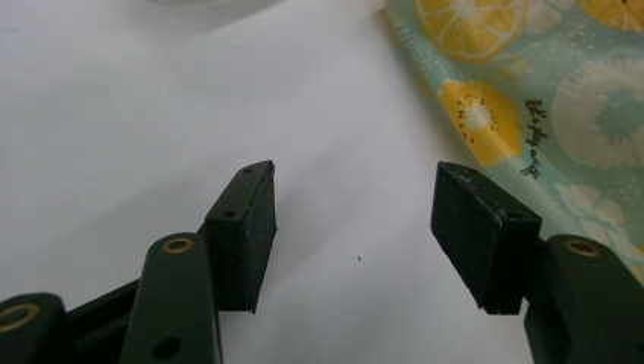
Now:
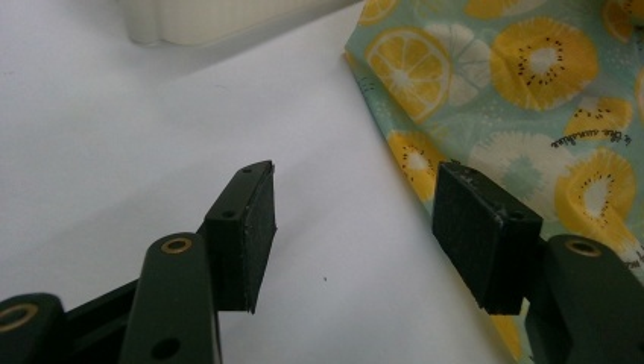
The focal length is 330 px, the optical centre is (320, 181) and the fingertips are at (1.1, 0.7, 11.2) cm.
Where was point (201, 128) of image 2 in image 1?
[221, 94]
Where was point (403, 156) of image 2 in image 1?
[459, 114]
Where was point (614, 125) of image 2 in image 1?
out of view
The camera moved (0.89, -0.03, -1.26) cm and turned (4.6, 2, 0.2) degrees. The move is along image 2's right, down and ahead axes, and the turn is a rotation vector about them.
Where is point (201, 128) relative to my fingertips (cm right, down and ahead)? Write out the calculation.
Same point in image 1: (221, 94)
Lens distortion: small
Without the rotation = (221, 94) rotated by (-4.6, -2, -0.2) degrees = (210, 121)
Shift in x = 210 - 201 = 9 px, too small to triangulate
Depth by eye ~ 15.7 cm
Right of the camera = (x - centre x) * depth / focal length = (201 - 320) * 15.7 / 330 = -5.7 cm
Down from the camera = (y - centre y) * depth / focal length = (128 - 181) * 15.7 / 330 = -2.5 cm
Offset = (right, down, depth) - fingertips = (-5.7, -2.5, 15.7) - (1.1, 0.7, 11.2) = (-6.8, -3.2, 4.5) cm
Would closing now pinch that exact spot? no
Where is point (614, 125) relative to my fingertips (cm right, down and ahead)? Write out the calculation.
Same point in image 1: out of view, so can't triangulate
Depth by eye ~ 14.5 cm
Right of the camera ~ 13.1 cm
Down from the camera ~ -2.5 cm
Offset = (right, down, depth) - fingertips = (13.1, -2.5, 14.5) - (1.1, 0.7, 11.2) = (12.0, -3.2, 3.3) cm
Would closing now pinch that exact spot? no
